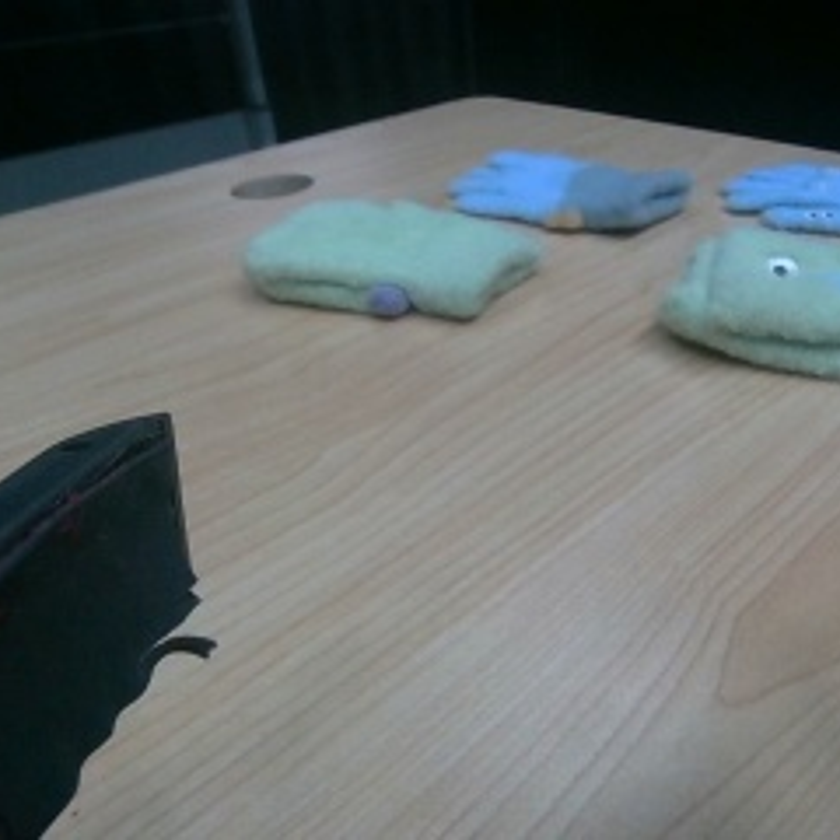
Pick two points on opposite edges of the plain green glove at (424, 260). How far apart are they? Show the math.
Actual span ≈ 11.9 cm
Opposite edges: (246, 251), (536, 266)
Span in pixels = √((536 − 246)² + (266 − 251)²) = 290 px
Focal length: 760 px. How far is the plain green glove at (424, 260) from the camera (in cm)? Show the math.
Depth = focal length × actual span / span in pixels = 760 × 11.9 / 290 = 31.2 cm
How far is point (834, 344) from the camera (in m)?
0.244
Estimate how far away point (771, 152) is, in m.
0.461
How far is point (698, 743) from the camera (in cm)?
14.3
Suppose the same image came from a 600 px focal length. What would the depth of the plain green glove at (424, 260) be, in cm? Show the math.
Depth = focal length × actual span / span in pixels = 600 × 11.9 / 290 = 24.6 cm
